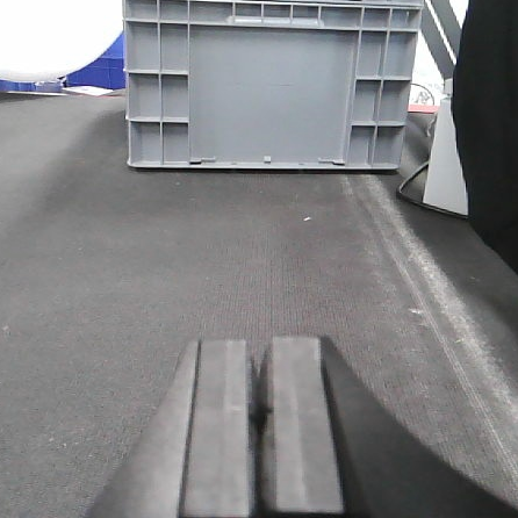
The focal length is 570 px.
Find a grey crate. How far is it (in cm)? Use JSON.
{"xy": [240, 83], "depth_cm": 79.0}
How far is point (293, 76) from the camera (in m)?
0.792
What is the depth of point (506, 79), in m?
0.385
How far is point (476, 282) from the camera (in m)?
0.524
